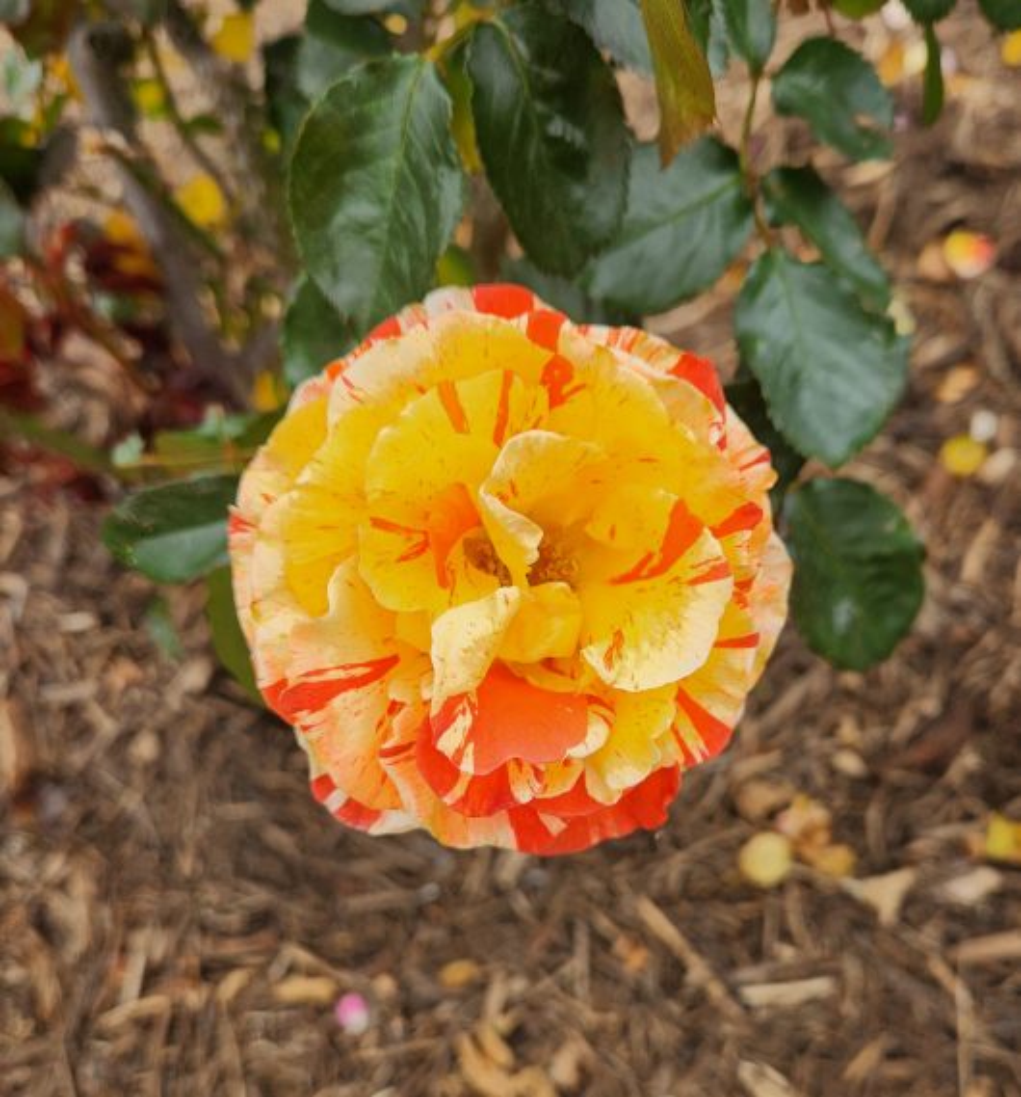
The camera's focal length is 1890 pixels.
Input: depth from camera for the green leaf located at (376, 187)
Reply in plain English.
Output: I'd say 35.2 centimeters.
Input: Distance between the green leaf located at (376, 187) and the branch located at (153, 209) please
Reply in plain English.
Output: Estimated: 17.5 centimeters.
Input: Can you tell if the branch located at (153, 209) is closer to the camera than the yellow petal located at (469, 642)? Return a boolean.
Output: false
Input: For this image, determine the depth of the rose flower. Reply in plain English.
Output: Estimated at 36.0 centimeters.
